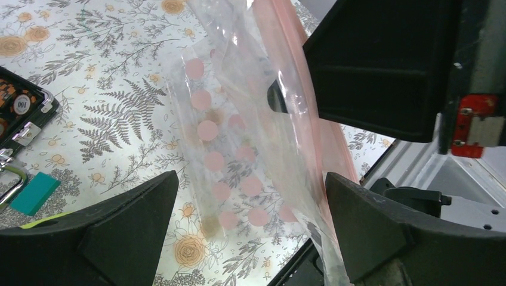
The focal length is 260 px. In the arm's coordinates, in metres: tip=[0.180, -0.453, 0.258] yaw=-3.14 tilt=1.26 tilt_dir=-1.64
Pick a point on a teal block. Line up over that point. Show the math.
Teal block: at (27, 204)
Where the gripper would land: (211, 219)
Offset right in the picture ≈ -0.229 m
Offset up in the picture ≈ 0.009 m
Picture right, in the arm's axes = (cos(yaw), sin(yaw)) = (cos(-3.14), sin(-3.14)) = (-1.000, -0.002)
Picture up, in the arm's axes = (-sin(yaw), cos(yaw)) = (0.002, -1.000)
Move = offset right × picture right + offset up × picture up = -0.229 × (-1.000, -0.002) + 0.009 × (0.002, -1.000) = (0.229, -0.009) m
Target = tip + move = (0.180, -0.453) + (0.229, -0.009) = (0.409, -0.462) m
Distance to move = √(0.229² + (-0.009)²) = 0.229 m
Lined up already (within 0.02 m)? 0.229 ≥ 0.02, so no
